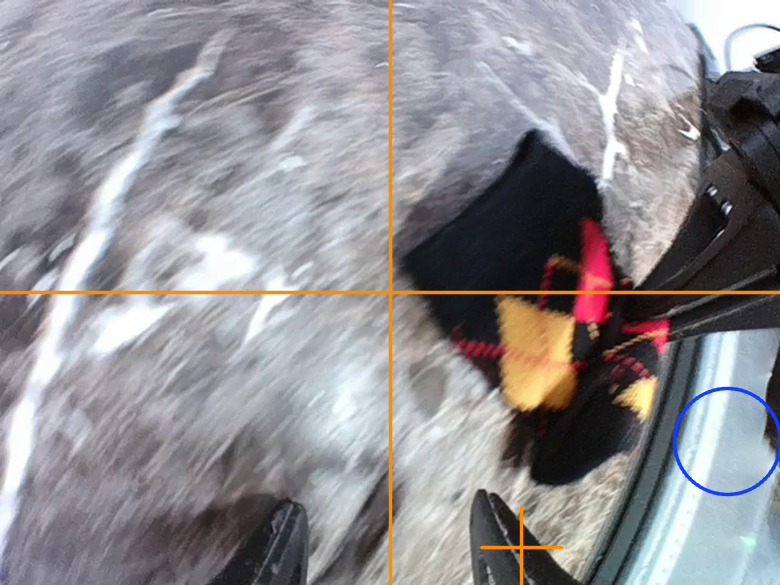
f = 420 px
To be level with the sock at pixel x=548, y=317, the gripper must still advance 0.06 m.
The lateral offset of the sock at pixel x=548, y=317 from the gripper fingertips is 0.05 m right.
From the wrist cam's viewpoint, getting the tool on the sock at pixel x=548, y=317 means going up.
